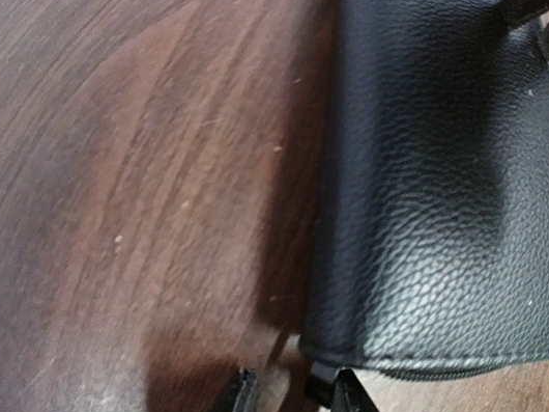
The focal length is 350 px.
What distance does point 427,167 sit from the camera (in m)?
0.08

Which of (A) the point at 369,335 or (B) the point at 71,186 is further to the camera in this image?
(B) the point at 71,186

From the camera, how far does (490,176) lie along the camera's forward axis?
85 mm

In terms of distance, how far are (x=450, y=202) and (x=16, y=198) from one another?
0.423 feet

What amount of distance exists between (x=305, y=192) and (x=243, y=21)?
68 millimetres

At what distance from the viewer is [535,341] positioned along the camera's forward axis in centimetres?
7.8

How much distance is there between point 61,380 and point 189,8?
13.4 centimetres

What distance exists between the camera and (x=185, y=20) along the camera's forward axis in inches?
4.43

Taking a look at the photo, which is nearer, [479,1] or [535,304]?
[535,304]

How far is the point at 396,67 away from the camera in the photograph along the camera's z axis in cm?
8.8

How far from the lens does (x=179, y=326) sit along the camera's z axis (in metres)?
0.10

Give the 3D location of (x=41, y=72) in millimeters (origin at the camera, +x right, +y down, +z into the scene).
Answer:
(-84, -47, 100)

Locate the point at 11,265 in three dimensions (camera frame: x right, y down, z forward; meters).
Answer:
(-0.084, 0.019, 0.089)

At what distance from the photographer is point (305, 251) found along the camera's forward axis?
10.6cm

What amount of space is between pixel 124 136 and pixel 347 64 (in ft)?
0.23

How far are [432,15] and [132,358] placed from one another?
143 millimetres

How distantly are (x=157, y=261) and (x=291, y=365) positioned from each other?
0.05 m

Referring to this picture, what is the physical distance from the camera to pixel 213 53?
11.2 centimetres

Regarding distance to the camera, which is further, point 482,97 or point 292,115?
point 292,115

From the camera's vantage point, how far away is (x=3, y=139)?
9.4 cm

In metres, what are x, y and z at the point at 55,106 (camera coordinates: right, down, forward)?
(-0.074, -0.033, 0.099)
